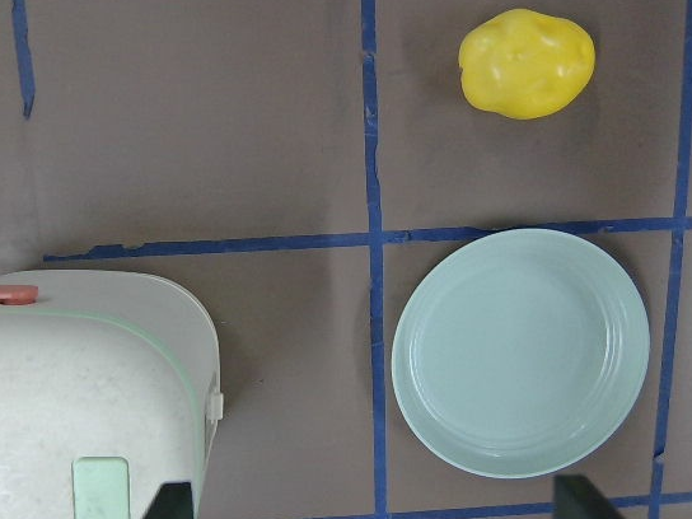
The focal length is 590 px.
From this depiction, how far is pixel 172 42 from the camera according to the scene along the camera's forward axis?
1.358ft

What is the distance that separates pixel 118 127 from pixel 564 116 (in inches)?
12.82

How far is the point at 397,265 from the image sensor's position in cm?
45.4

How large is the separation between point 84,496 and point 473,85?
0.34 metres

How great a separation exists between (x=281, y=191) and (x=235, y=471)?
0.23m

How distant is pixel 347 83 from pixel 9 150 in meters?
0.25

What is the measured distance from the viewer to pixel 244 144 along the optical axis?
0.43m

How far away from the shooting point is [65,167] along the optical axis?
0.42 m

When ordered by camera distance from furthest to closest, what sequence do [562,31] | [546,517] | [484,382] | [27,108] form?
[546,517] > [484,382] > [27,108] > [562,31]

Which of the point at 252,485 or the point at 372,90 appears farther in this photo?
the point at 252,485

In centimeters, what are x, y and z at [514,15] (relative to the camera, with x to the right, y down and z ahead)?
(10.9, -15.8, 38.8)

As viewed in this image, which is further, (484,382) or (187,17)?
(484,382)

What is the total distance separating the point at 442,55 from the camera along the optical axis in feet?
1.41

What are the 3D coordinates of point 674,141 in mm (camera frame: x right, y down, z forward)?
(248, -89, 451)

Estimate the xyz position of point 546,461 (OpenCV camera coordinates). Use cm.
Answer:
(16.1, 16.3, 47.4)

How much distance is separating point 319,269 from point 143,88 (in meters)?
0.18

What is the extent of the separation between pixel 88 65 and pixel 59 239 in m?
0.13

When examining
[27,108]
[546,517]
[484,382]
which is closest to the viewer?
[27,108]

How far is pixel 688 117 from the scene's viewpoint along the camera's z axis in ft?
1.47

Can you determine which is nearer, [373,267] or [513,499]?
[373,267]

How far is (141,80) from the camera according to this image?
417 mm

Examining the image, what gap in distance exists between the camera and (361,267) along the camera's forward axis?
0.45 metres

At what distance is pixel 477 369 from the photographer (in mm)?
466
